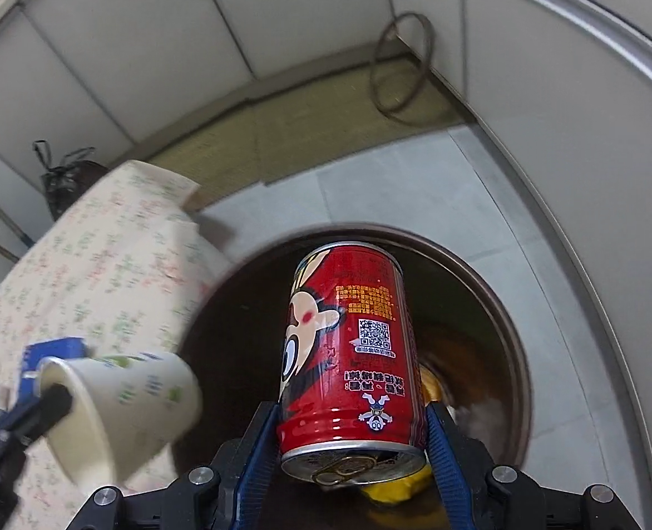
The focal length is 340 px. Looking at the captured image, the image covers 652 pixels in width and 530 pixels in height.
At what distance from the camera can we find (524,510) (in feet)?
0.164

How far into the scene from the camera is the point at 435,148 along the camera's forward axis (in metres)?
0.655

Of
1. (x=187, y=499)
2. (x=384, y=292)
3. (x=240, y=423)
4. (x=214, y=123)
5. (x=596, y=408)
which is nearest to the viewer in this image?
(x=187, y=499)

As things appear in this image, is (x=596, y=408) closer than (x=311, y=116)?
Yes

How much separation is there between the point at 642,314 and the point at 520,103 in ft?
1.060

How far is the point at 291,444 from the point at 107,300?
14.08 inches

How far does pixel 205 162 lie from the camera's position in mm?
840

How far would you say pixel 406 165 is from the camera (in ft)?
2.135

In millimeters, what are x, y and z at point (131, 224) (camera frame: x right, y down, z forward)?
(-253, -62, 396)

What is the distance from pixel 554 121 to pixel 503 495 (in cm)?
43.8

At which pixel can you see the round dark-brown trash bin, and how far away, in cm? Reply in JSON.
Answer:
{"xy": [479, 339], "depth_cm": 22.8}

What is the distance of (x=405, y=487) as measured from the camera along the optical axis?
0.293m

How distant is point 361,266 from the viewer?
0.427ft

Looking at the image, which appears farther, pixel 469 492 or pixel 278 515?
pixel 278 515

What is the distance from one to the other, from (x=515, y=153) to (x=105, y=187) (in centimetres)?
66.8

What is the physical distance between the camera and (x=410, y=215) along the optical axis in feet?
1.940

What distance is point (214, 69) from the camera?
77.7 centimetres

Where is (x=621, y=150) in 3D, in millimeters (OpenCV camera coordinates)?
(281, -131, 230)
